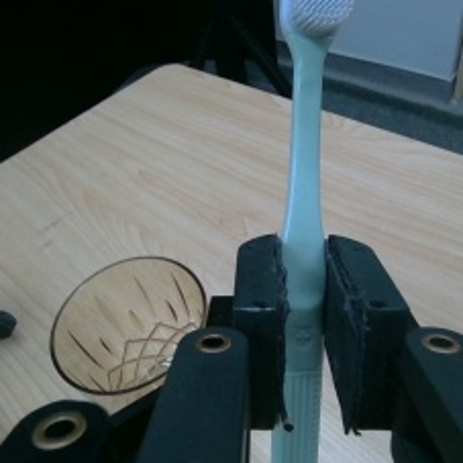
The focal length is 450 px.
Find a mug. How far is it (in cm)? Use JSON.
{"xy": [129, 319], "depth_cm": 26.0}
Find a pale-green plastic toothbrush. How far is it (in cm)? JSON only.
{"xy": [302, 184], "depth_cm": 9.9}
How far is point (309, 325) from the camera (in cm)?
10.0
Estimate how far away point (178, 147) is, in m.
0.48
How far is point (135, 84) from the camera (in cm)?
58.6
